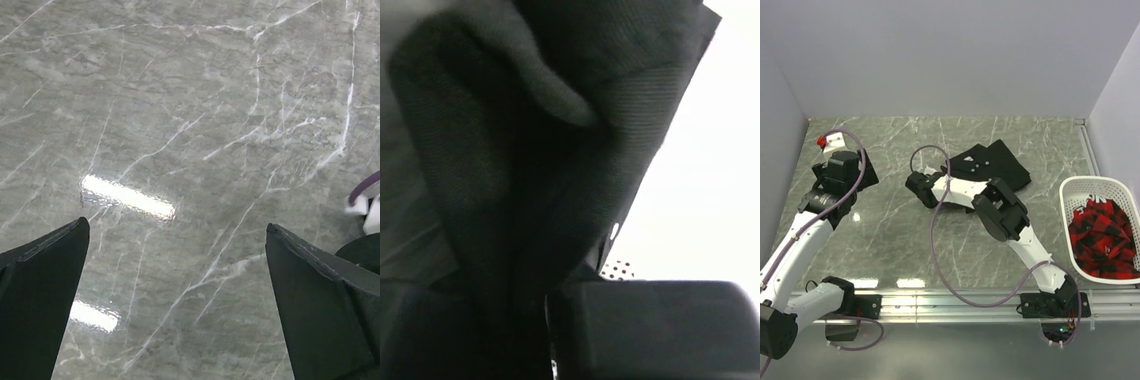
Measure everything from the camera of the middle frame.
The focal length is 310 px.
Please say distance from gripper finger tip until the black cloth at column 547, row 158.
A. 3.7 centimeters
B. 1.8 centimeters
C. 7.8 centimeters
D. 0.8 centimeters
C.
